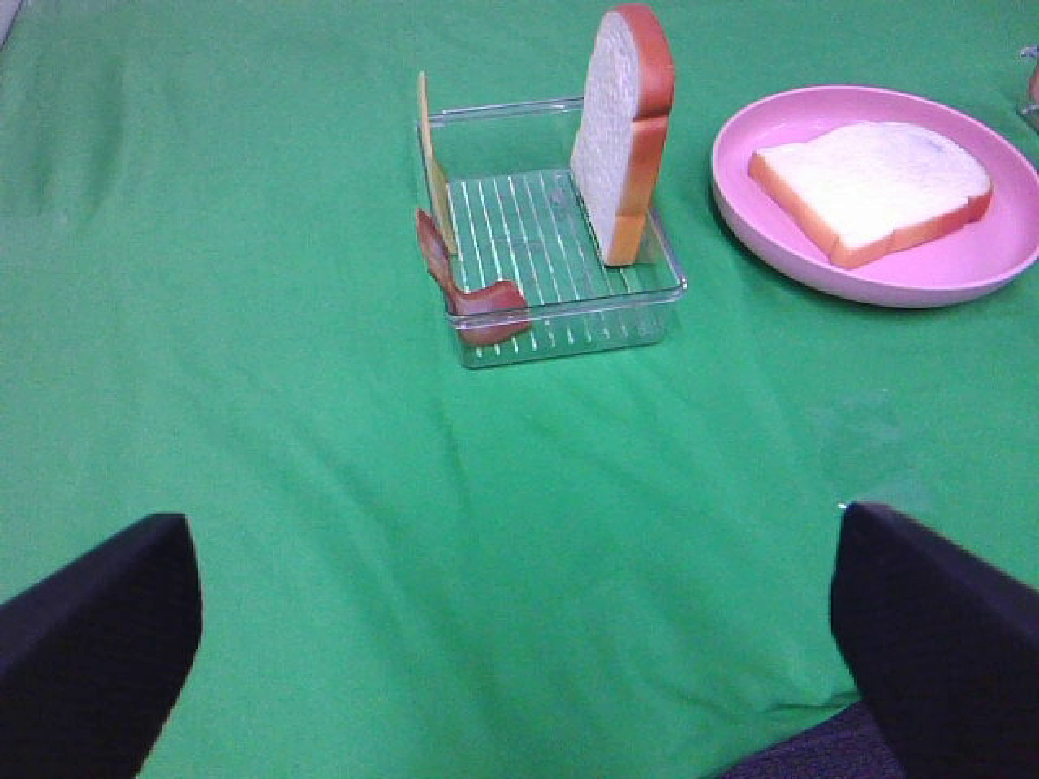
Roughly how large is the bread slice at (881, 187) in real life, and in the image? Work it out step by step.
Physical size ≈ 13.1 cm
Endpoints: (789, 213), (976, 161)
Size in pixels = √((976 − 789)² + (213 − 161)²) = 194 px
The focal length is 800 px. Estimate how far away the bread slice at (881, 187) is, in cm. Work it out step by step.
Distance from the camera = focal length × physical size ÷ size in pixels = 800 × 13.1 ÷ 194 = 54.0 cm
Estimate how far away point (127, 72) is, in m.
0.670
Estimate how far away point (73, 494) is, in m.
0.415
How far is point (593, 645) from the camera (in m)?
0.363
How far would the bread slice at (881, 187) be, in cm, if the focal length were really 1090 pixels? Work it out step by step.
Distance from the camera = focal length × physical size ÷ size in pixels = 1090 × 13.1 ÷ 194 = 73.6 cm
